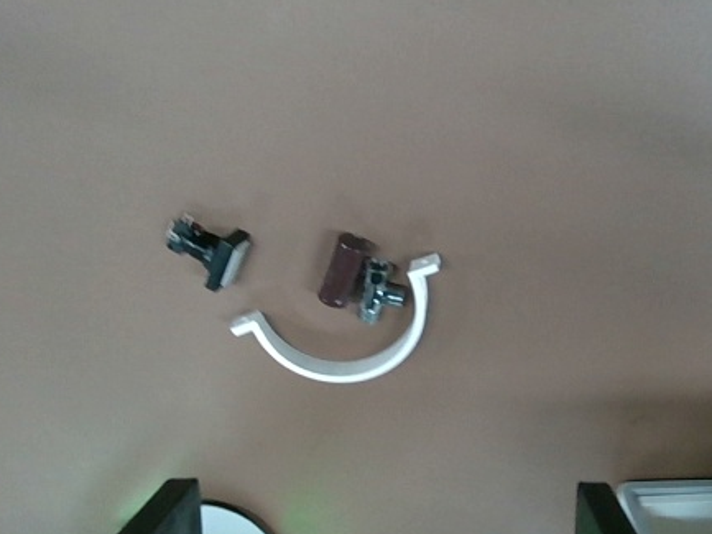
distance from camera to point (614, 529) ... 4.7 inches
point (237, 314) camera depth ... 23.9 inches
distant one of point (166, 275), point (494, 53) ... point (166, 275)
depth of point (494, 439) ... 25.0 inches
